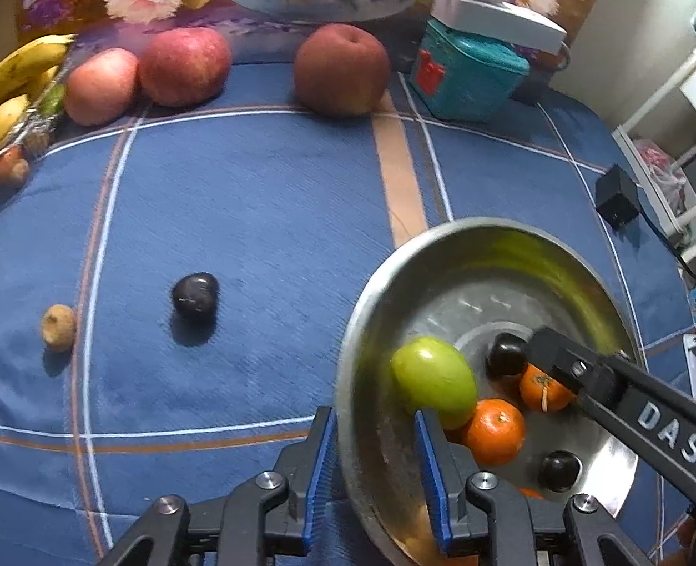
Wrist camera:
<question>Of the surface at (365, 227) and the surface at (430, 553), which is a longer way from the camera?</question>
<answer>the surface at (365, 227)</answer>
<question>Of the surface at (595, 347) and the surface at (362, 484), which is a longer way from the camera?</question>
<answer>the surface at (595, 347)</answer>
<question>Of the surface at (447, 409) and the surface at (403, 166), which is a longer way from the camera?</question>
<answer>the surface at (403, 166)</answer>
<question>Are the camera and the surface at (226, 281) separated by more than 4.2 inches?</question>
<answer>yes</answer>
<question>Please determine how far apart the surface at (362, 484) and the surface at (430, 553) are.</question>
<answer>about 2.3 inches</answer>
